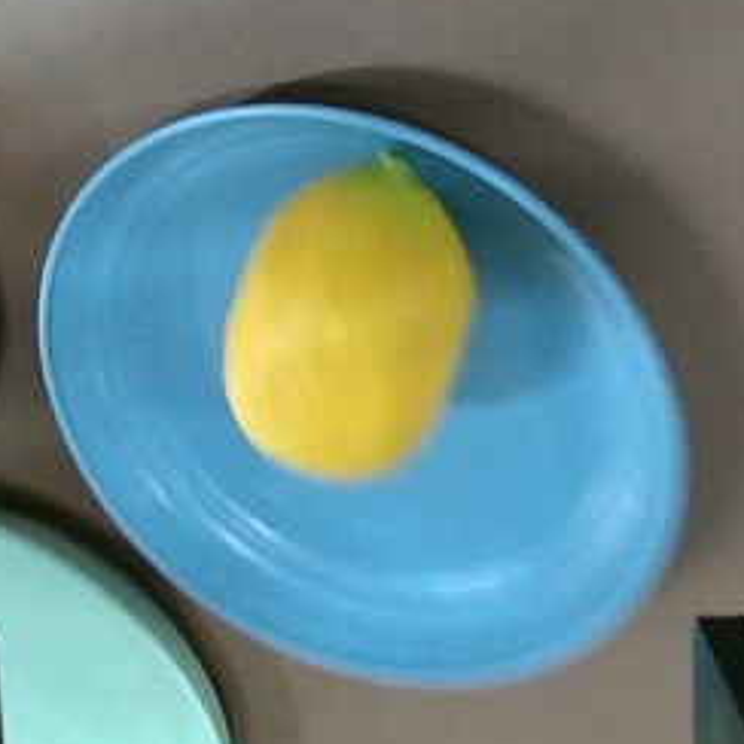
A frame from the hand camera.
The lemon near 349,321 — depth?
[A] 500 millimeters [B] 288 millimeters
B

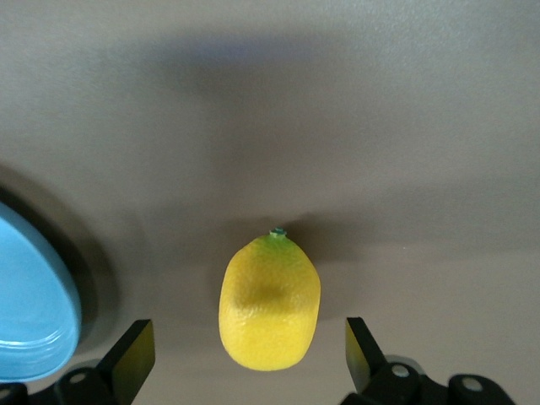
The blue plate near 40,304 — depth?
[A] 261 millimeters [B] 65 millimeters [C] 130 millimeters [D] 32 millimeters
A

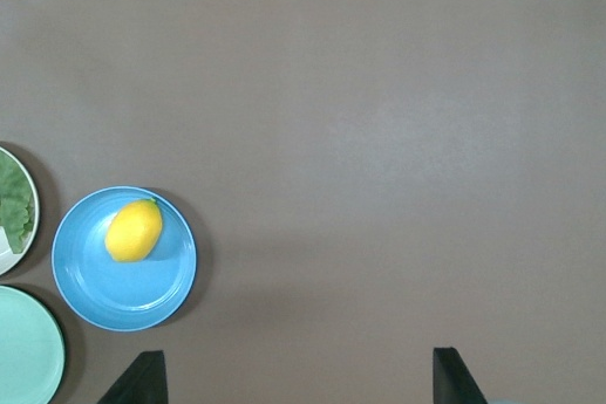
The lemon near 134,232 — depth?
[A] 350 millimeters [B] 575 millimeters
B

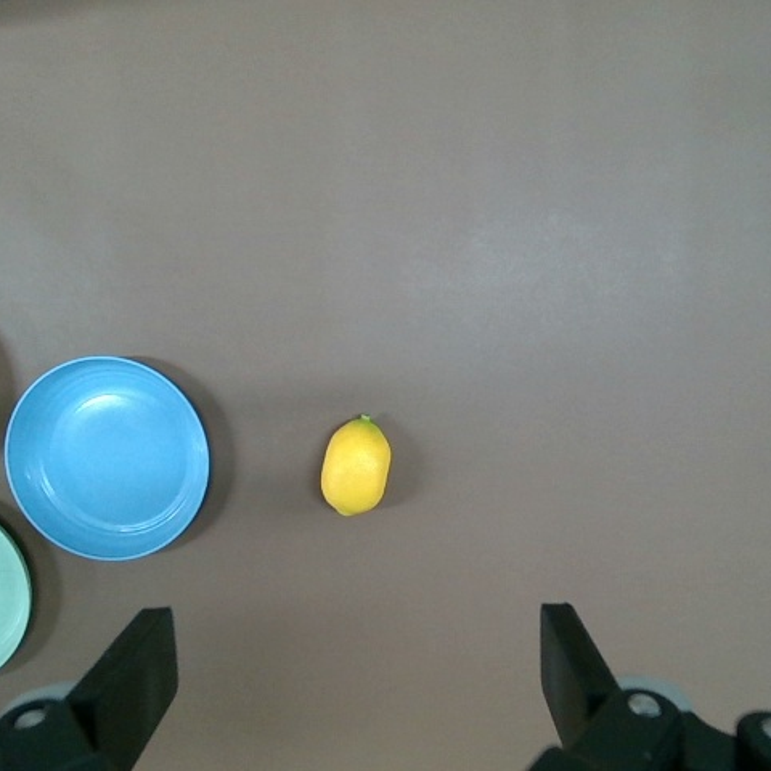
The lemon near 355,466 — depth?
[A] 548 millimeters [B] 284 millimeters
A

